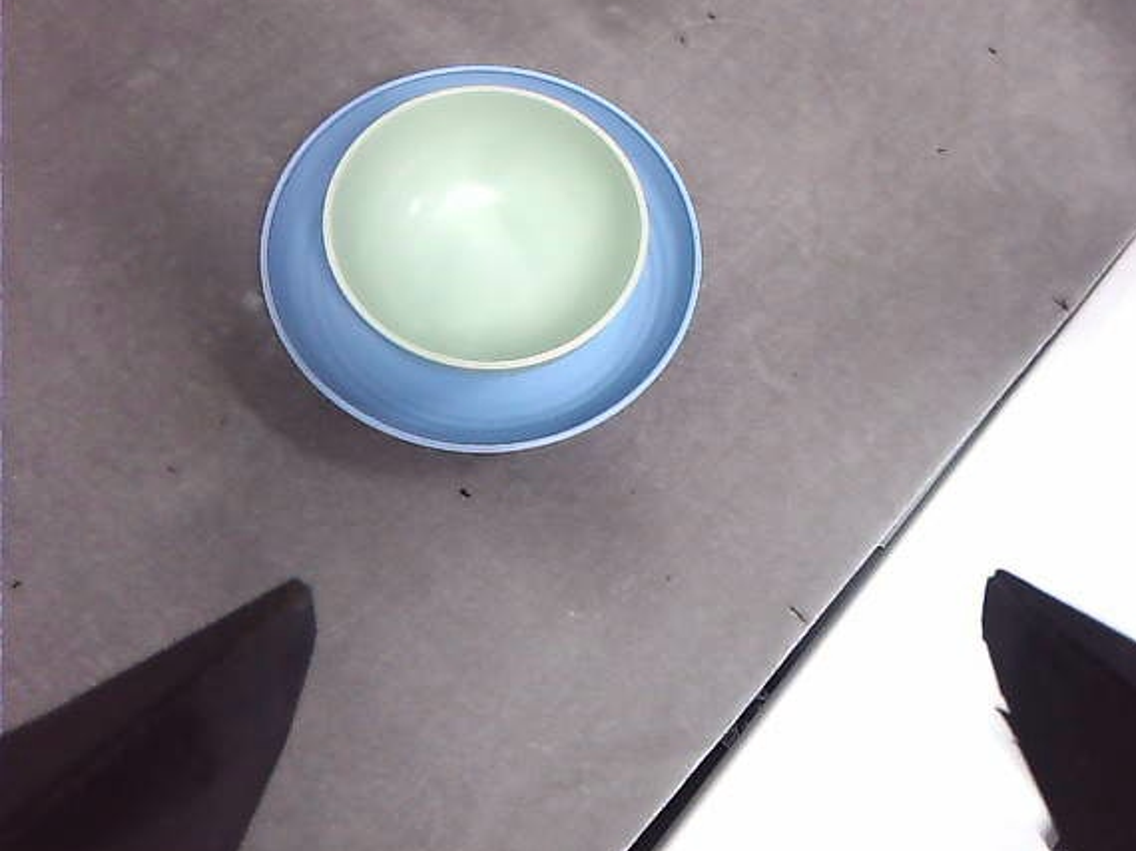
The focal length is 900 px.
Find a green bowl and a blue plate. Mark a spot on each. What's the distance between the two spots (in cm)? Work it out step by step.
Green bowl: at (485, 212), depth ≈ 45.5 cm
Blue plate: at (431, 403), depth ≈ 39.6 cm
Gap across the image ≈ 9.6 cm
Depth gap = 45.5 − 39.6 = 5.9 cm
Total distance = √(gap across the image² + depth gap²) = √(9.6² + 5.9²) = 11.3 cm
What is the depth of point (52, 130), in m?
0.442
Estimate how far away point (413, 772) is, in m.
0.365
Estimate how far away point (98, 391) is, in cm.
40.3
